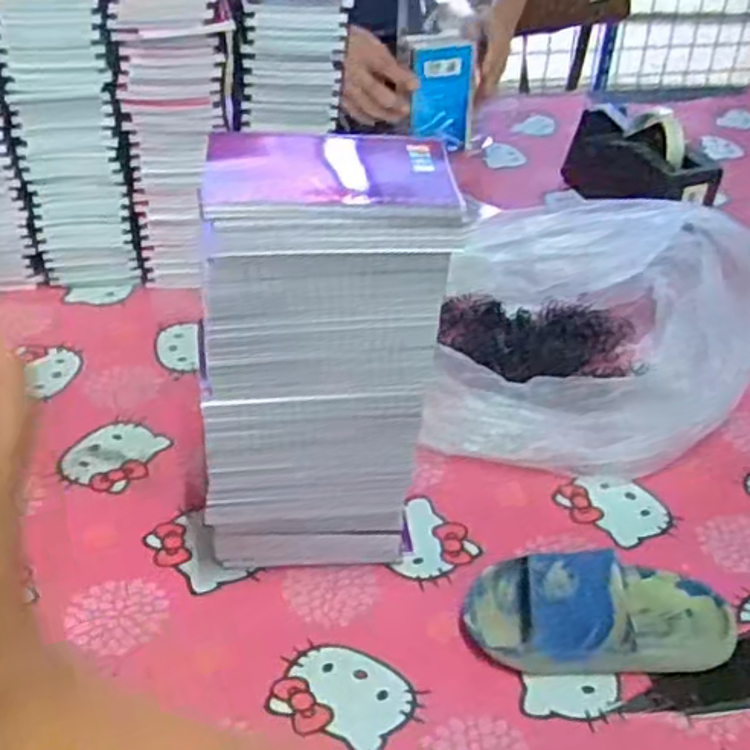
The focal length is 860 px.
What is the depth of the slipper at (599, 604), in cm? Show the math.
Opposite edges: (460, 611), (734, 611)
Real span across the view ~ 18.0 cm
Span in pixels = 734 - 460 = 274 px
Distance from the camera = focal length * real span / span in pixels = 860 * 18.0 / 274 = 56.5 cm
